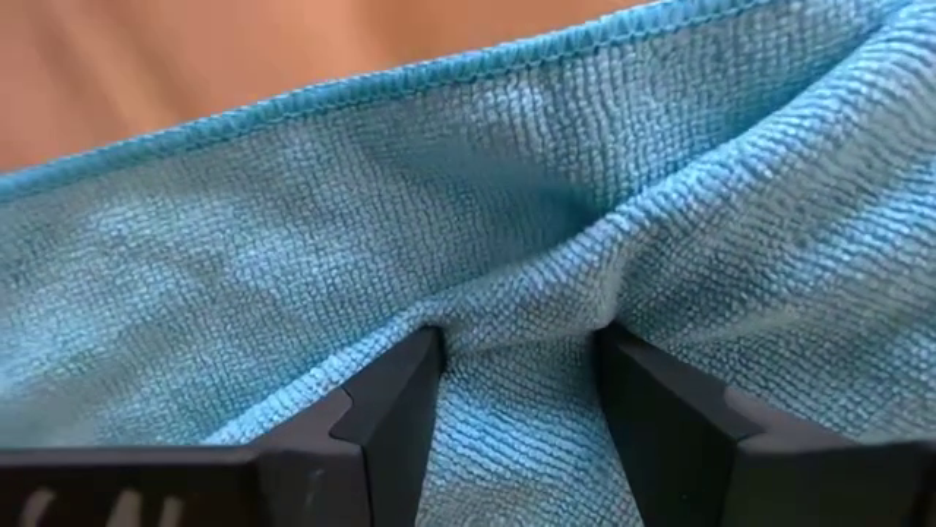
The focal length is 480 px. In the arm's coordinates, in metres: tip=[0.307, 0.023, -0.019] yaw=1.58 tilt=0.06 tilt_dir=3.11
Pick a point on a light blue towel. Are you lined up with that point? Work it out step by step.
Light blue towel: pixel (654, 167)
Spot straight below the gripper: (520, 346)
Error right in the picture ≈ 0.025 m
Error up in the picture ≈ 0.041 m
Picture right, in the arm's axes = (cos(yaw), sin(yaw)) = (cos(1.58), sin(1.58)) = (-0.009, 1.000)
Picture up, in the arm's axes = (-sin(yaw), cos(yaw)) = (-1.000, -0.009)
Move = error right × picture right + error up × picture up = 0.025 × (-0.009, 1.000) + 0.041 × (-1.000, -0.009) = (-0.041, 0.025) m
New position = tip + move = (0.307, 0.023) + (-0.041, 0.025) = (0.266, 0.048) m
Length of the move = √((-0.041)² + 0.025²) = 0.048 m
Lined up (within 0.02 m)? 0.048 ≥ 0.02, so no
